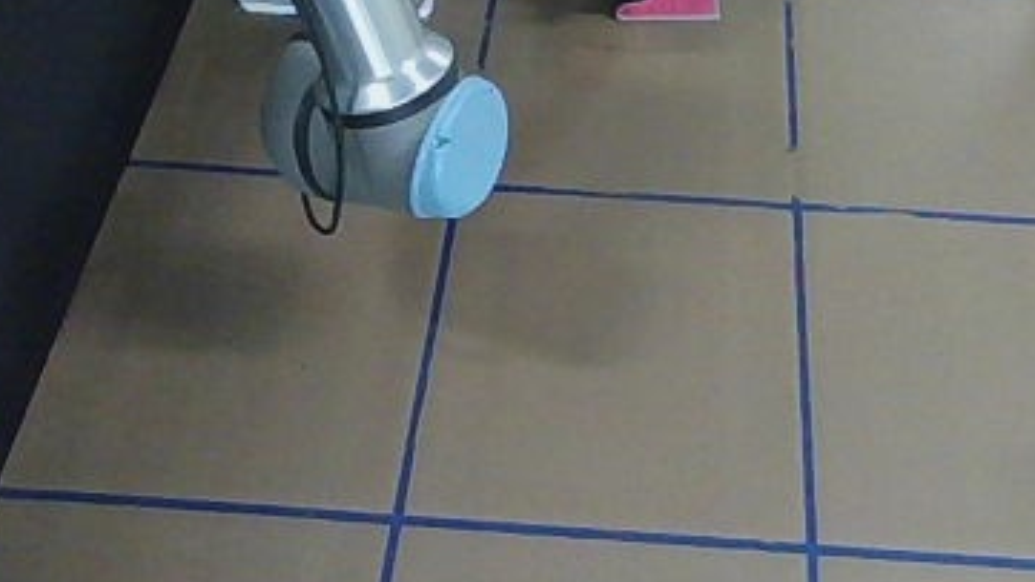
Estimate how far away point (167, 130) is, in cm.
130.2
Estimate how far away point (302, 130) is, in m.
0.872
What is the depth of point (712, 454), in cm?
106.4
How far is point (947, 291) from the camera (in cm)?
117.7
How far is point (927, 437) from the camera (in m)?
1.074
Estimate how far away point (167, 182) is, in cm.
125.8
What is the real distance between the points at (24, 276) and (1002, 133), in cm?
118.5
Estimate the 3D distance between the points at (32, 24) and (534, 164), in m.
0.590
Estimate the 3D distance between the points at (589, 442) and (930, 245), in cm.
45.8
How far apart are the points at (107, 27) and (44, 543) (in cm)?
69.7
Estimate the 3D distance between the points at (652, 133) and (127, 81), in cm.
73.7
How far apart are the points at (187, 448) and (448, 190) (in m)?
0.455
